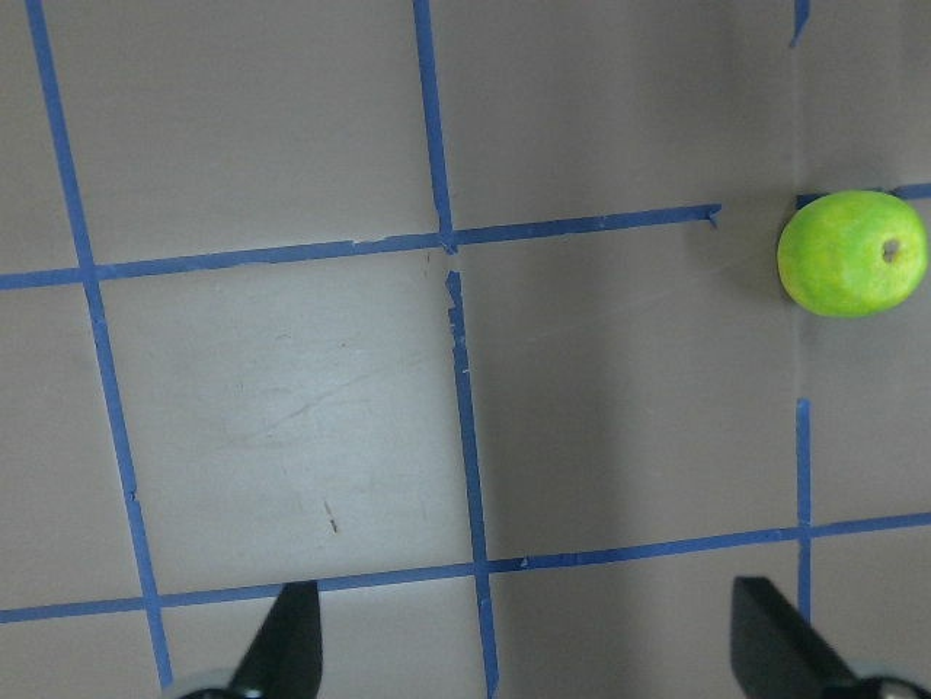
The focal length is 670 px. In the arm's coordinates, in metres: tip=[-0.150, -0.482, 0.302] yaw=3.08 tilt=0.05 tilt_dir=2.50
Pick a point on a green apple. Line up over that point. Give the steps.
Green apple: pixel (851, 255)
Going straight down, the gripper lands at: (472, 373)
Gap right in the picture ≈ 0.225 m
Gap up in the picture ≈ 0.074 m
Picture right, in the arm's axes = (cos(yaw), sin(yaw)) = (cos(3.08), sin(3.08)) = (-0.998, 0.062)
Picture up, in the arm's axes = (-sin(yaw), cos(yaw)) = (-0.062, -0.998)
Move = gap right · picture right + gap up · picture up = 0.225 · (-0.998, 0.062) + 0.074 · (-0.062, -0.998) = (-0.229, -0.060) m
Target = tip + move = (-0.150, -0.482) + (-0.229, -0.060) = (-0.379, -0.542) m
Distance to move = √((-0.229)² + (-0.060)²) = 0.237 m
Lined up before moving (within 0.02 m)? 0.237 ≥ 0.02, so no
